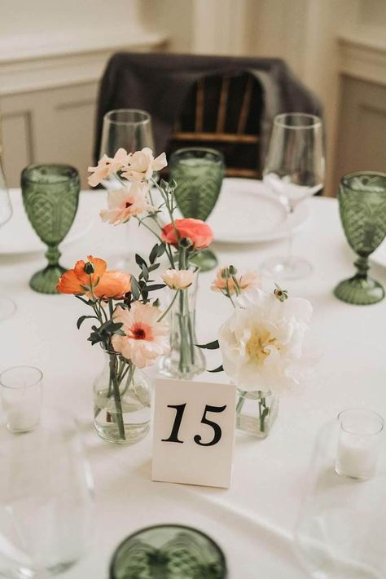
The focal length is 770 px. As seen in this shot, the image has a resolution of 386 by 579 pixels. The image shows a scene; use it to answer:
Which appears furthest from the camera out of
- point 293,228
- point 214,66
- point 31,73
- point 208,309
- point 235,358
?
point 31,73

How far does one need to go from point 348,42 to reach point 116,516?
223 centimetres

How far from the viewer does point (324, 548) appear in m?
0.60

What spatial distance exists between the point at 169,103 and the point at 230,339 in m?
1.43

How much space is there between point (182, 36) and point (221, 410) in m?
2.22

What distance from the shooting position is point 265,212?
5.19ft

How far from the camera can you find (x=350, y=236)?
4.21ft

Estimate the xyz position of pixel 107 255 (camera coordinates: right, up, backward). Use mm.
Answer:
(-157, 63, -1423)

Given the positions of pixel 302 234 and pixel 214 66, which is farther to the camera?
pixel 214 66

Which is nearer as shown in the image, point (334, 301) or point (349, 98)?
point (334, 301)

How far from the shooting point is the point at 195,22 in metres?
2.71

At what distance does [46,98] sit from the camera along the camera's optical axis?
9.01 feet

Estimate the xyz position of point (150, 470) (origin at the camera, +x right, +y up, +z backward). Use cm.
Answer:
(-5, -21, -87)

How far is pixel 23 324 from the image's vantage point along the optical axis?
1.19m

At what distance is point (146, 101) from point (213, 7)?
2.58ft

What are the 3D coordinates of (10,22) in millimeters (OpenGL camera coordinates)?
(-612, 896, -2584)

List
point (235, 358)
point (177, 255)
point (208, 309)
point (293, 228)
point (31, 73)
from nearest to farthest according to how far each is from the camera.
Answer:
point (235, 358) → point (177, 255) → point (208, 309) → point (293, 228) → point (31, 73)

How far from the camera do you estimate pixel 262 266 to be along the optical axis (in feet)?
4.54

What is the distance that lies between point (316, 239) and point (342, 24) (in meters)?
1.45

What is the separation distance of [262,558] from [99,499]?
0.62 feet

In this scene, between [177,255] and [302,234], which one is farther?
[302,234]

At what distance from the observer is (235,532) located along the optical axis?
784 mm

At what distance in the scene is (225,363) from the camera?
0.78 m
